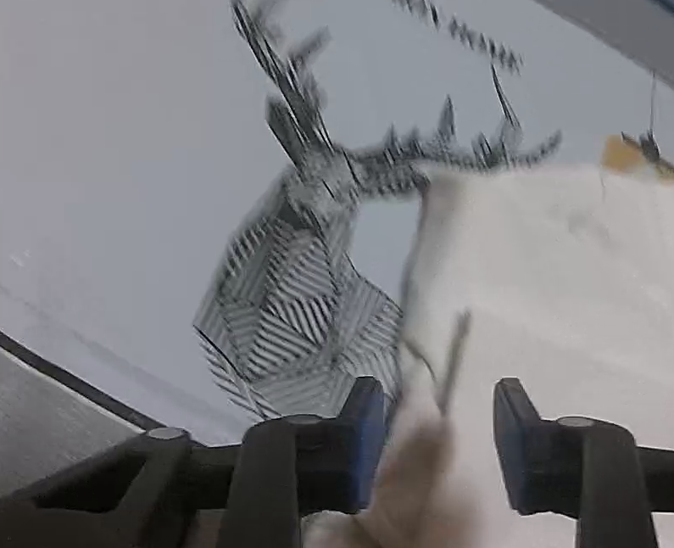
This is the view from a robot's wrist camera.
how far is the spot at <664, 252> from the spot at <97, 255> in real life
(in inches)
About 10.8 inches apart.

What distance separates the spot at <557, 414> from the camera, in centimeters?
The camera is 25.1 centimeters from the spot at <557, 414>.

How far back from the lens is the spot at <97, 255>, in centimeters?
23.0 centimeters.

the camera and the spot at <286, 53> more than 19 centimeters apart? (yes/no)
Yes

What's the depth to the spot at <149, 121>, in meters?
The spot at <149, 121> sits about 0.258 meters away.

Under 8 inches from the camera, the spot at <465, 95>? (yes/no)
No

